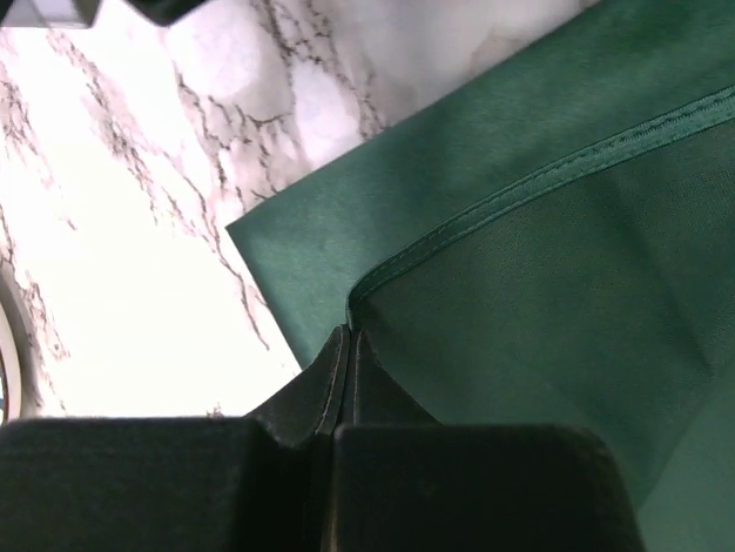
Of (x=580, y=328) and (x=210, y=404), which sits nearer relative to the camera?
(x=580, y=328)

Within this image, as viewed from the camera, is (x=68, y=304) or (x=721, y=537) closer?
(x=721, y=537)

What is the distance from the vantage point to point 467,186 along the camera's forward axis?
161 mm

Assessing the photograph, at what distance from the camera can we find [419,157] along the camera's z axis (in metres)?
0.16

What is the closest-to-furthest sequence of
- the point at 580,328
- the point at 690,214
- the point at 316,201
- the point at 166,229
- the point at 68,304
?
the point at 690,214, the point at 580,328, the point at 316,201, the point at 166,229, the point at 68,304

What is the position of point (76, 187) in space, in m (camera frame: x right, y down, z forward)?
(-0.144, -0.044, 0.229)

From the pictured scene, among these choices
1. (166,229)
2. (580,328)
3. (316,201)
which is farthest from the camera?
(166,229)

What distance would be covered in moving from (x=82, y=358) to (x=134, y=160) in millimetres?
122

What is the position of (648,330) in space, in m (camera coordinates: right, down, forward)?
(0.095, 0.019, 0.153)

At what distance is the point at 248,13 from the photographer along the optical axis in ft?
0.58

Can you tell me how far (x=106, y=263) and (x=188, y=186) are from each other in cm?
6.9

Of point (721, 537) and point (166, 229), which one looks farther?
point (166, 229)

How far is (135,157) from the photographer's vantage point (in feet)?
0.70

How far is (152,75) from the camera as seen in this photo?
0.20 m

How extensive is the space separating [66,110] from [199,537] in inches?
9.83

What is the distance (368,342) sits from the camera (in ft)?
0.43

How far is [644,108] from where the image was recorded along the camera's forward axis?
0.454 feet

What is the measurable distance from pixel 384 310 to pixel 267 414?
10.7cm

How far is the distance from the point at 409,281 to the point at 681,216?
0.301 feet

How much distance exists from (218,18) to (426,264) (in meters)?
0.13

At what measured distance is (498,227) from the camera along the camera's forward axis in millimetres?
161

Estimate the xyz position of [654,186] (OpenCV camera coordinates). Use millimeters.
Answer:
(89, -28, 141)

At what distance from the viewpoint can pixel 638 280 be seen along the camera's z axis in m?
0.15
